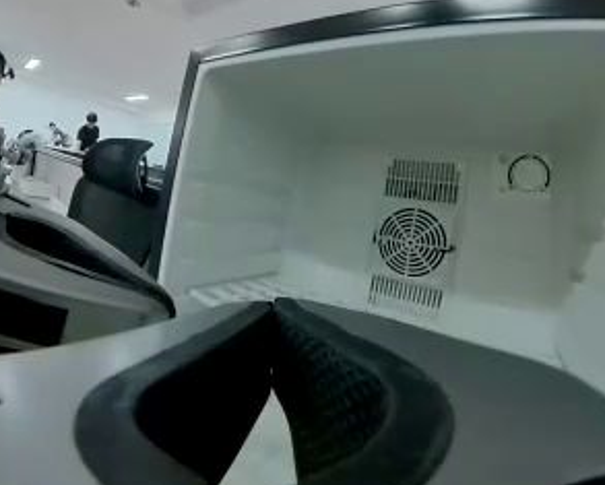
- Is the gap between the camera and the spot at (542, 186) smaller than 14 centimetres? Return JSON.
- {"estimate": false}
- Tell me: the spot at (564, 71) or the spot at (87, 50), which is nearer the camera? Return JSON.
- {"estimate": "spot at (564, 71)"}
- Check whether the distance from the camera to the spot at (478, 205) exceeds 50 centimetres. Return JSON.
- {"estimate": false}
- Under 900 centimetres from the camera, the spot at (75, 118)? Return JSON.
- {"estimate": true}
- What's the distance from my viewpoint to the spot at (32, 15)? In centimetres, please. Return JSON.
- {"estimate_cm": 249.1}
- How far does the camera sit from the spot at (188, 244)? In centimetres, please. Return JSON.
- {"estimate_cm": 31.4}
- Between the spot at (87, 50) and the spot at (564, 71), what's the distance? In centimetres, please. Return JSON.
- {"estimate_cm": 498.4}
